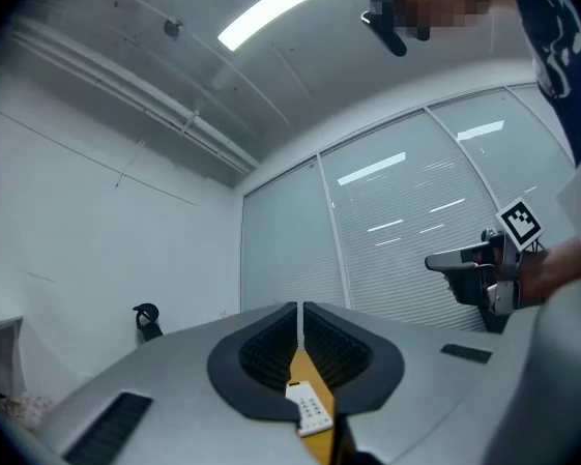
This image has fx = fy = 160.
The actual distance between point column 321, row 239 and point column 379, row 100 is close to 1629 mm.
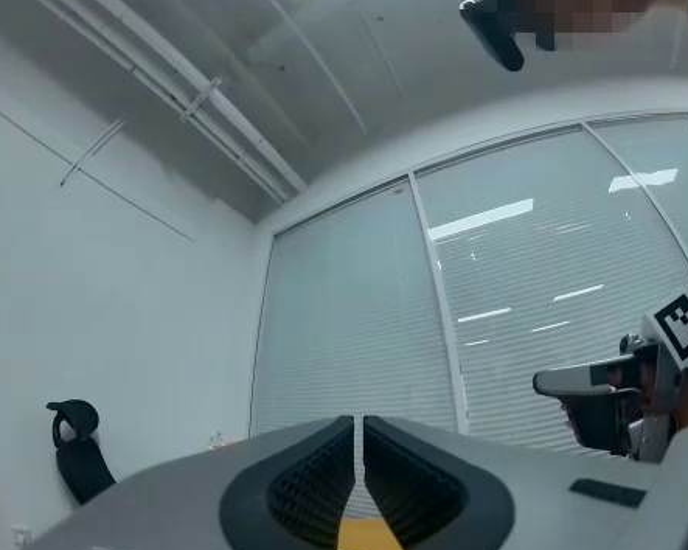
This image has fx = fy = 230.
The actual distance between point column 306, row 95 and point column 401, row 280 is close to 2213 mm.
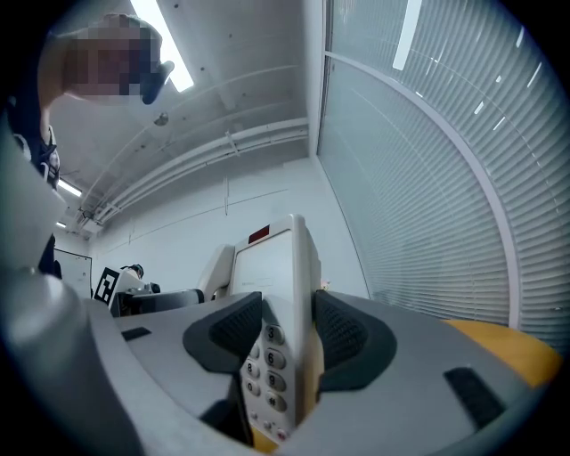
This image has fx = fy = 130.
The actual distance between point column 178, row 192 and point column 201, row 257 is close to 1524 mm.
